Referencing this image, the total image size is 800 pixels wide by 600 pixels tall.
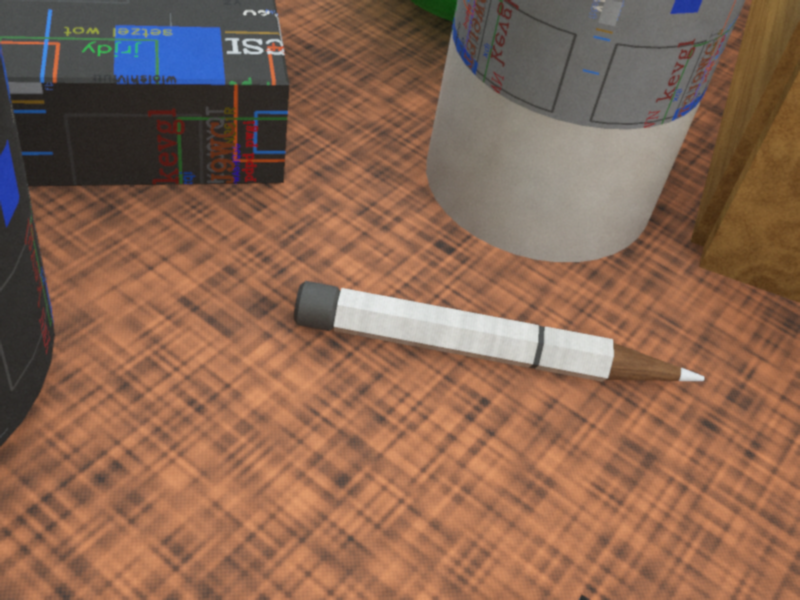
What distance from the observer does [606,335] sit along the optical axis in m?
0.216

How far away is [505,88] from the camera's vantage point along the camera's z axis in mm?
203

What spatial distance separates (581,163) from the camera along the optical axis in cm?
20.9

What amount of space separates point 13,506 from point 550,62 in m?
0.132

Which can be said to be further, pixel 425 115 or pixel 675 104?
pixel 425 115

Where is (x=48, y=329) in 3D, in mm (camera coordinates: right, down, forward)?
(-66, 6, 180)

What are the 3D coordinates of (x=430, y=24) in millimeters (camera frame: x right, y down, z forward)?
(9, -86, 297)

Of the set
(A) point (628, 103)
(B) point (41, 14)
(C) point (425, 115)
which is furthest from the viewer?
(C) point (425, 115)

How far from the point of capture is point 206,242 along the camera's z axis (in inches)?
8.63

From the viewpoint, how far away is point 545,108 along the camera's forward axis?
0.201 meters

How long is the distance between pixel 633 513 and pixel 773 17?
0.140 m

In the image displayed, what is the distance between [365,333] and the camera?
0.661 feet

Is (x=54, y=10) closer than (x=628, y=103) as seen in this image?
No

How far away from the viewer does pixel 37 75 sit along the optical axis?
0.203m

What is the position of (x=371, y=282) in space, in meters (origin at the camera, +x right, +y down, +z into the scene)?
(-0.007, -0.004, 0.218)

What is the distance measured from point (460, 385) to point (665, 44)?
3.15 inches

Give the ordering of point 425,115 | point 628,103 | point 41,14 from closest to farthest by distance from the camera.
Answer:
1. point 628,103
2. point 41,14
3. point 425,115

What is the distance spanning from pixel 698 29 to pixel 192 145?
0.374 feet

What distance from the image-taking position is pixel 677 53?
19.1 cm

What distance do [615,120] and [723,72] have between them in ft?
0.397

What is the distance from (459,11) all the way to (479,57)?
0.046 ft

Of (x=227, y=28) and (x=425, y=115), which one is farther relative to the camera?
(x=425, y=115)

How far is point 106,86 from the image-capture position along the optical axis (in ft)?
0.679
